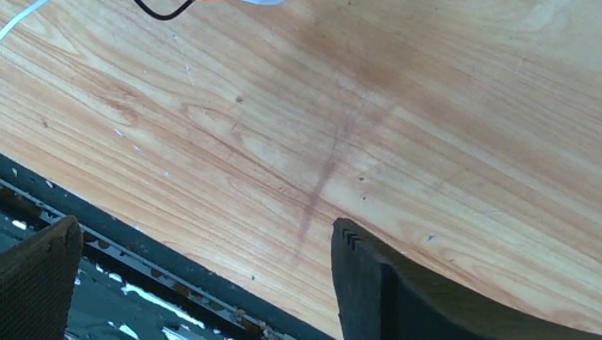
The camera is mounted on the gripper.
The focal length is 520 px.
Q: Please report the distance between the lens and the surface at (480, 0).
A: Maybe 6.7 in.
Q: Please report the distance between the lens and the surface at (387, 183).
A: Maybe 8.3 in.
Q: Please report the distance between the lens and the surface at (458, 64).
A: Maybe 7.1 in.
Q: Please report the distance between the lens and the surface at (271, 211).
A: Maybe 8.9 in.
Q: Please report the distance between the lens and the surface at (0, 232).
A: Maybe 10.4 in.
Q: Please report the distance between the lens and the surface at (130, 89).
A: Maybe 8.0 in.
